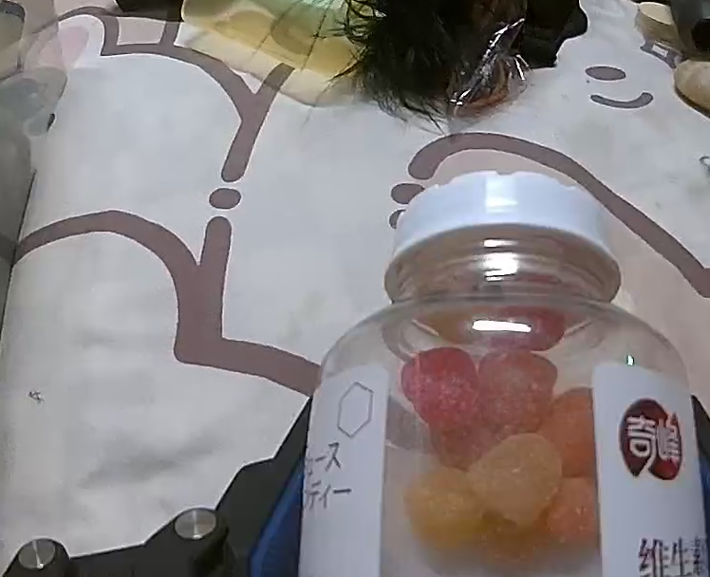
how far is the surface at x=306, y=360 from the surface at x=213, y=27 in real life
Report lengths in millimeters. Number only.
232
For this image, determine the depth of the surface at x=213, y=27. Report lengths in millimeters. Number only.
325
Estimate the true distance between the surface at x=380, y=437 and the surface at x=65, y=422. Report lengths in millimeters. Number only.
157
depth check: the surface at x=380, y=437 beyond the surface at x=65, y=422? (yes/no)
No.
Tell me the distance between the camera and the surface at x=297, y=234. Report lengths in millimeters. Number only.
231
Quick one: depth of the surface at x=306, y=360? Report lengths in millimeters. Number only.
198
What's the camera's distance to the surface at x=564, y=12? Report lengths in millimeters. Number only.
304
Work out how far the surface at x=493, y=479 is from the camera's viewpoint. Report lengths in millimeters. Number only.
70
